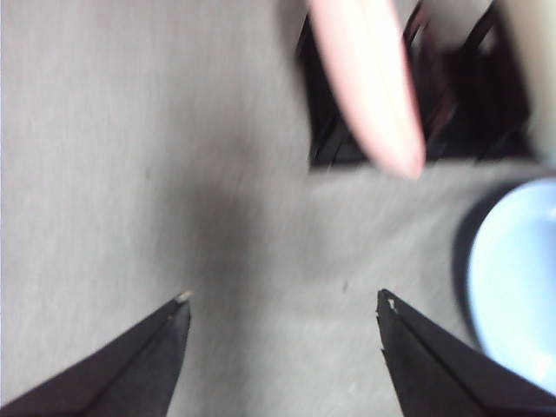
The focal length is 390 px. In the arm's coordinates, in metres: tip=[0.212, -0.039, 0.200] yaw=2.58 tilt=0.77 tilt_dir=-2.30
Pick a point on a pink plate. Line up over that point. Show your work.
Pink plate: at (365, 82)
Where the gripper would land: (246, 346)
Offset right in the image ≈ 0.051 m
Offset up in the image ≈ 0.130 m
Image right, in the arm's axes = (cos(yaw), sin(yaw)) = (cos(2.58), sin(2.58)) = (-0.846, 0.533)
Image up, in the arm's axes = (-sin(yaw), cos(yaw)) = (-0.533, -0.846)
Move = offset right × image right + offset up × image up = 0.051 × (-0.846, 0.533) + 0.130 × (-0.533, -0.846) = (-0.112, -0.083) m
Goal = tip + move = (0.212, -0.039) + (-0.112, -0.083) = (0.100, -0.122) m
Length of the move = √((-0.112)² + (-0.083)²) = 0.139 m
Lined up to begin with (within 0.02 m)? 0.139 ≥ 0.02, so no
